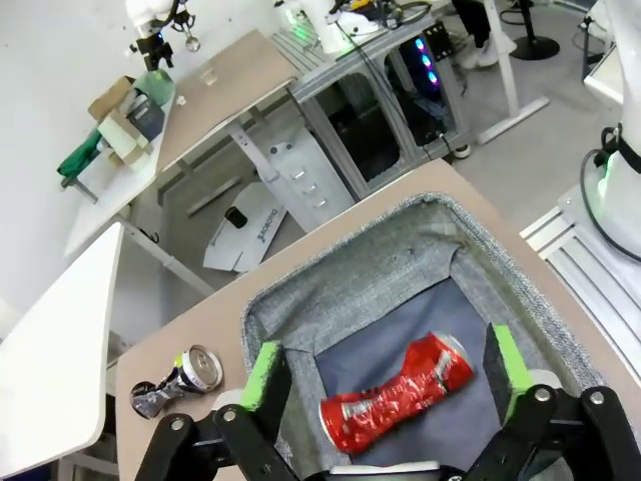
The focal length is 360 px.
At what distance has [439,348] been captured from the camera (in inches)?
10.82

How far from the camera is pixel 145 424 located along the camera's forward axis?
0.41 m

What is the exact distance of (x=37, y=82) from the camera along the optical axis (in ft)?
5.68

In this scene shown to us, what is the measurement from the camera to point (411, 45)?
1.50m

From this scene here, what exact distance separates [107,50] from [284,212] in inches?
70.72

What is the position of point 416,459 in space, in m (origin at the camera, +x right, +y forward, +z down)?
(0.077, 0.253, 0.173)

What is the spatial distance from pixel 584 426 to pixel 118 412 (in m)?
0.57

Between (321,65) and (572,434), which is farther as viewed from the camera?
(321,65)

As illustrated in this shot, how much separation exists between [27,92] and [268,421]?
8.545ft

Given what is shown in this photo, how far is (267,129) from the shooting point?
5.550ft

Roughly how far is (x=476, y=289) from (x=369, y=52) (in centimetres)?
109.5

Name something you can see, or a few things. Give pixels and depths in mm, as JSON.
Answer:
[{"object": "basket", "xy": [352, 281], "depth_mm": 350}, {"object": "dented can", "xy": [180, 379], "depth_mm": 365}, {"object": "red can", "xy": [396, 394], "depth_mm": 274}]

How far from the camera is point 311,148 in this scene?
58.87 inches

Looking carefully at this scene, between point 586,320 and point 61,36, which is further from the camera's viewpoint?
point 61,36

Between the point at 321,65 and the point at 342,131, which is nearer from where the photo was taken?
the point at 321,65

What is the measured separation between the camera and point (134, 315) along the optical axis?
1727mm

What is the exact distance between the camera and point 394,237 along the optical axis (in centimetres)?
33.5

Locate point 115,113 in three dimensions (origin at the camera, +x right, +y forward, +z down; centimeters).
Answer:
(-80.0, 119.2, -51.4)
